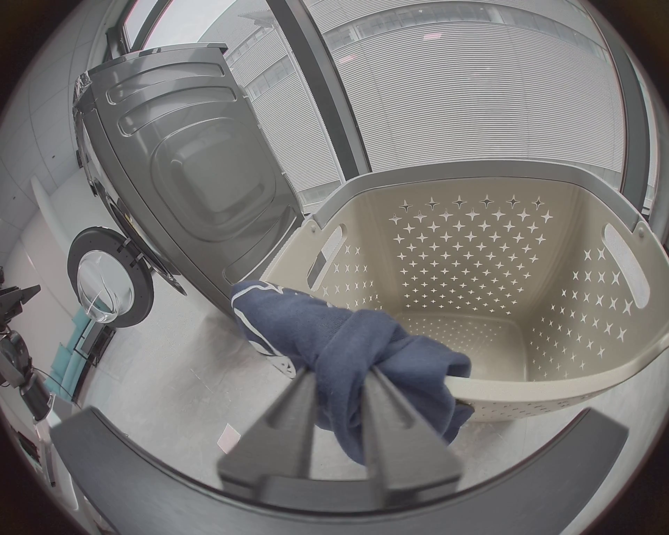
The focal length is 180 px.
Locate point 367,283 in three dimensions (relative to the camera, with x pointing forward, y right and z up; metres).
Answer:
(0.325, 0.059, -0.031)

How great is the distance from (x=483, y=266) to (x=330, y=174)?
803 mm

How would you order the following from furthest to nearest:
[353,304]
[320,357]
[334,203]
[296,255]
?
1. [353,304]
2. [334,203]
3. [296,255]
4. [320,357]

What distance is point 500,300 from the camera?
0.294 m

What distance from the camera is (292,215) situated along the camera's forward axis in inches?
20.78

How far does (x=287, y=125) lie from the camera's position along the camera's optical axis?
0.707 metres

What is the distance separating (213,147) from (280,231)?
0.271 m

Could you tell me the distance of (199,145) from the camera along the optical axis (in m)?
0.273

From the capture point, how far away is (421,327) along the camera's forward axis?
40.3cm

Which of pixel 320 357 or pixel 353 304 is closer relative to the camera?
pixel 320 357

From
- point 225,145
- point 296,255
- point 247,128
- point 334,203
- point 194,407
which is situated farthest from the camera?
point 194,407

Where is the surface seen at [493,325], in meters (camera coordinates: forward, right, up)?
(0.325, 0.366, -0.136)

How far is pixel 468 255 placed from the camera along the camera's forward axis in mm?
269

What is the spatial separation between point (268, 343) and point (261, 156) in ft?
1.620

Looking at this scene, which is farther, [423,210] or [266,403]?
[266,403]

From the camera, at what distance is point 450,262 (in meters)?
0.296

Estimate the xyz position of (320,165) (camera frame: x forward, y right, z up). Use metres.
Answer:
(0.829, -0.073, 0.506)

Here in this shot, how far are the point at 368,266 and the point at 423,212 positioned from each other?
12.9cm

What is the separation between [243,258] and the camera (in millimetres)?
391

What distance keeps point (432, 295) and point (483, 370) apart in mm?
200

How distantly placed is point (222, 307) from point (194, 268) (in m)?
0.105

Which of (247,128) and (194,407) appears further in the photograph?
(194,407)

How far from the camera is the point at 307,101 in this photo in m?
0.598
